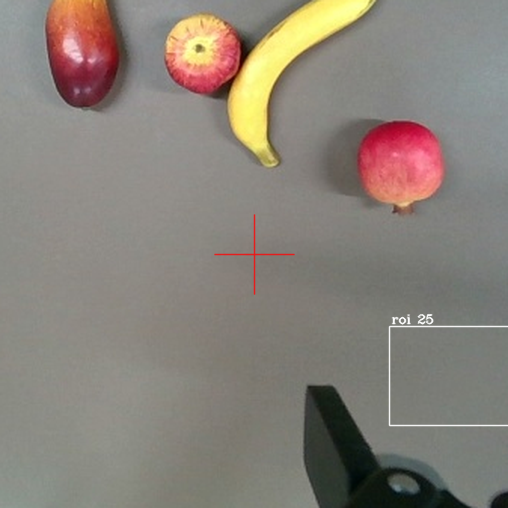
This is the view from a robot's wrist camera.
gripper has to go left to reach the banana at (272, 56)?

no

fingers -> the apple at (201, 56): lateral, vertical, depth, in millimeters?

right by 38 mm, up by 154 mm, forward by 374 mm

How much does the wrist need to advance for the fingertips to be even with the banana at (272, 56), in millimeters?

392 mm

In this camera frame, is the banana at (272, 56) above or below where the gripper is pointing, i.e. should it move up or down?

up

